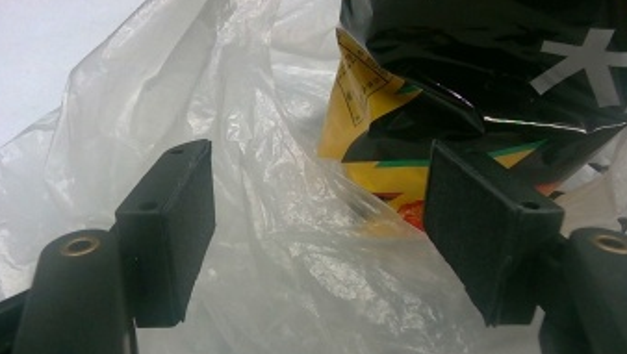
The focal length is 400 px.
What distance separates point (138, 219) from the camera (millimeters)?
The depth of point (138, 219) is 72mm.
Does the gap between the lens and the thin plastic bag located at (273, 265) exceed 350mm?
no
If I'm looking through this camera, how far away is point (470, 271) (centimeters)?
The camera sees point (470, 271) at a depth of 8.9cm.
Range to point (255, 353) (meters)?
The camera is separated from point (255, 353) by 0.127m.
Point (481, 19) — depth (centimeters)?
Looking through the camera, point (481, 19) is about 10.5cm away.
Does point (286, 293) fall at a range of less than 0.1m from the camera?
no
